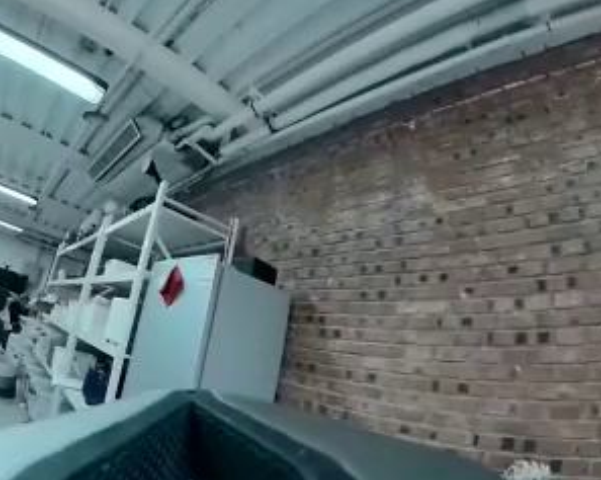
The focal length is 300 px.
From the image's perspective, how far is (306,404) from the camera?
1398mm

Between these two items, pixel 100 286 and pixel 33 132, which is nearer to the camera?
pixel 100 286

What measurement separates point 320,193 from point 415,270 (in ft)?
2.36

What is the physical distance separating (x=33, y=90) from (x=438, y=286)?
129.26 inches

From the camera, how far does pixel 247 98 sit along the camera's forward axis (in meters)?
2.22

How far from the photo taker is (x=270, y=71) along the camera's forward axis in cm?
197.9

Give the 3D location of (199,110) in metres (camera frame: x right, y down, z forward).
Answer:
(-0.769, -1.075, 2.304)

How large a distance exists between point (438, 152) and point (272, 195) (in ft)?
3.41

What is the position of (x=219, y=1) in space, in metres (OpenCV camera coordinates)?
(-0.358, -1.372, 1.469)

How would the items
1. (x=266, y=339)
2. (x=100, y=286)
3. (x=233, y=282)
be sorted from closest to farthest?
(x=233, y=282)
(x=266, y=339)
(x=100, y=286)

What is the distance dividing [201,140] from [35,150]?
2313 mm

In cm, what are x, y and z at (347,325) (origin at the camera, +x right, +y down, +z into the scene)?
(22.5, 38.8, 145.6)

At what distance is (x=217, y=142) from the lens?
7.232 ft

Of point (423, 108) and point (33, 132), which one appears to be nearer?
point (423, 108)

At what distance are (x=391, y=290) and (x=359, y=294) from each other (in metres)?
0.15

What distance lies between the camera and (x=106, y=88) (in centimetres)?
153.3

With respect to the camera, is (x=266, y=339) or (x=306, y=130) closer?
(x=266, y=339)

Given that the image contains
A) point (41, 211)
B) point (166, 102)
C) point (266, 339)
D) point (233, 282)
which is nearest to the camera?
point (233, 282)

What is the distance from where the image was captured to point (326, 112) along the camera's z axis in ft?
5.72

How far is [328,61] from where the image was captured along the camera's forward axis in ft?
4.87

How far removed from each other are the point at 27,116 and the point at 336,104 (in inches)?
117.46

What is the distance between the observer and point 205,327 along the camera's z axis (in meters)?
1.11

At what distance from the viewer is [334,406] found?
1.33 metres
